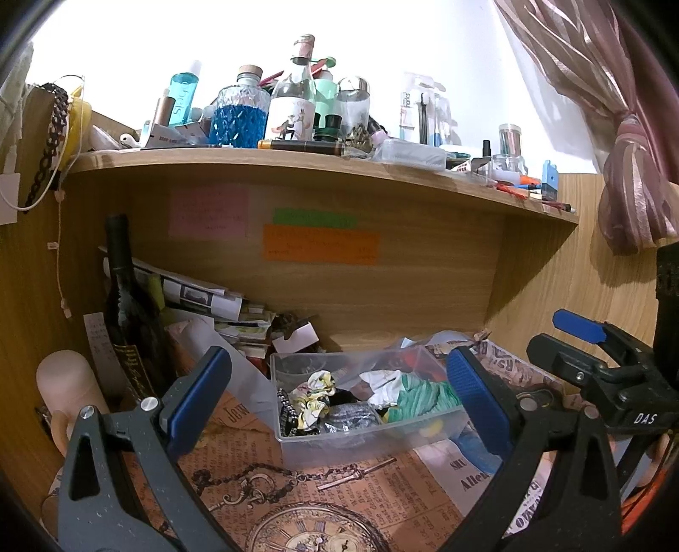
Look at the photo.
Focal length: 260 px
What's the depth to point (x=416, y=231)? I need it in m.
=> It's about 0.485 meters away.
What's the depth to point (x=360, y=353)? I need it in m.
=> It's about 0.395 meters away.
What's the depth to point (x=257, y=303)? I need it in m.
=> It's about 0.435 meters away.
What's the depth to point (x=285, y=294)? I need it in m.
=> It's about 0.463 meters away.
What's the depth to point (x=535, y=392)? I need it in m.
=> It's about 0.374 meters away.
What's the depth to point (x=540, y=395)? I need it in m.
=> It's about 0.360 meters away.
